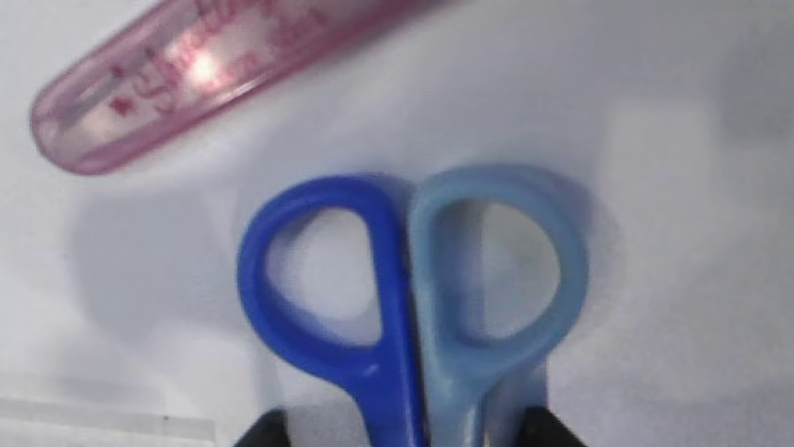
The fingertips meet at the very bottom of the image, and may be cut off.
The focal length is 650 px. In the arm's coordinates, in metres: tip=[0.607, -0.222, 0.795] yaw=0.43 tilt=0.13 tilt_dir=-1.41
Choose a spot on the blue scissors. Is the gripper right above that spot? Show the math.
Blue scissors: at (412, 445)
Going straight down, the gripper lands at: (399, 429)
Error right in the picture ≈ 0.003 m
Error up in the picture ≈ 0.003 m
Picture right, in the arm's axes = (cos(yaw), sin(yaw)) = (cos(0.43), sin(0.43)) = (0.909, 0.417)
Picture up, in the arm's axes = (-sin(yaw), cos(yaw)) = (-0.417, 0.909)
Move = error right × picture right + error up × picture up = 0.003 × (0.909, 0.417) + 0.003 × (-0.417, 0.909) = (0.001, 0.004) m
Goal = tip + move = (0.607, -0.222) + (0.001, 0.004) = (0.608, -0.218) m
Distance to move = √(0.001² + 0.004²) = 0.004 m
Lined up (within 0.02 m)? 0.004 < 0.02, so yes
